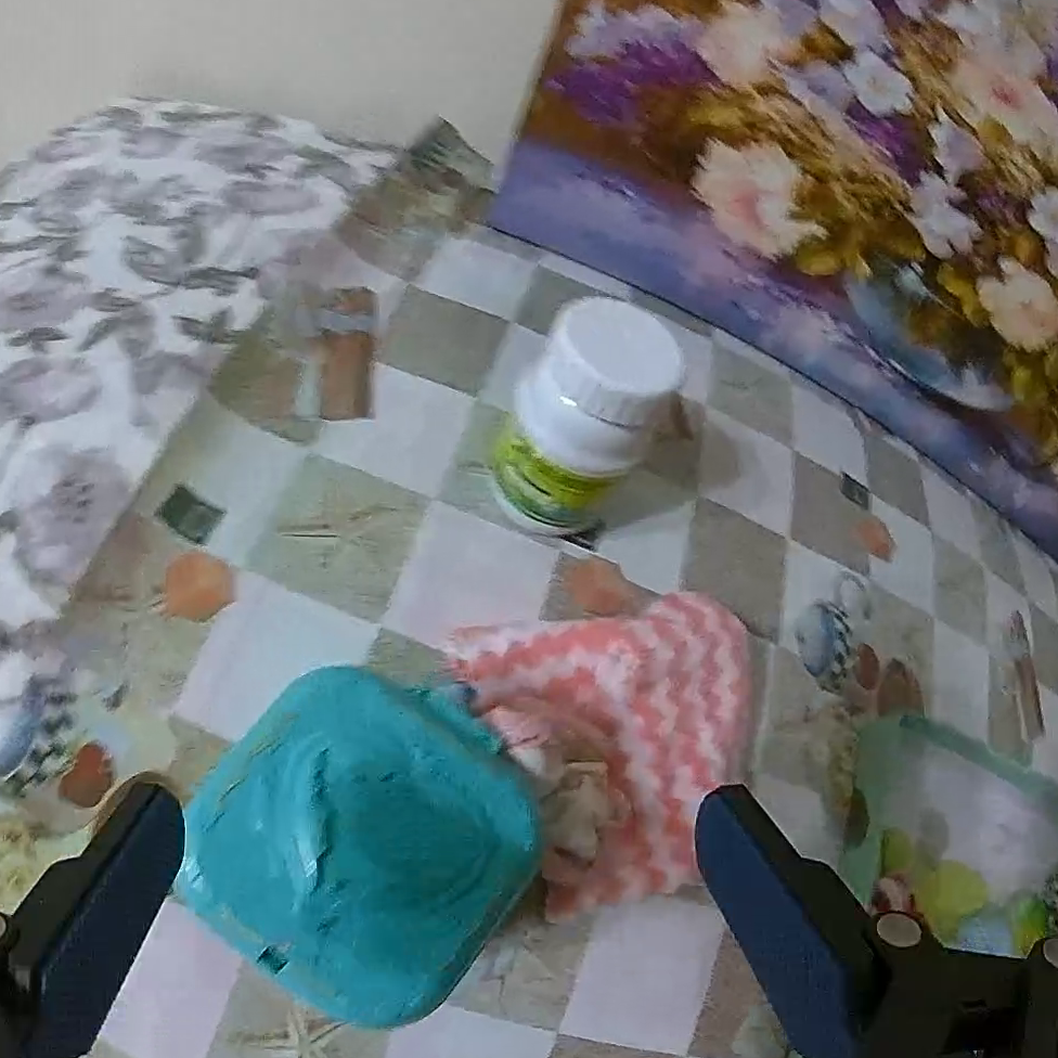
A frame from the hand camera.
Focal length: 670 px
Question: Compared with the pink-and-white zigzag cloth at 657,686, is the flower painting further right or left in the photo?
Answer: Right

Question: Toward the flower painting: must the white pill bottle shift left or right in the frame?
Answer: Right

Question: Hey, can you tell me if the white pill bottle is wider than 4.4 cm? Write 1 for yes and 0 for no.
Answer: 1

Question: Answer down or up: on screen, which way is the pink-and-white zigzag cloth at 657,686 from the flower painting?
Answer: Down

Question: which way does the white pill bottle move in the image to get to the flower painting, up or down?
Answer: Up

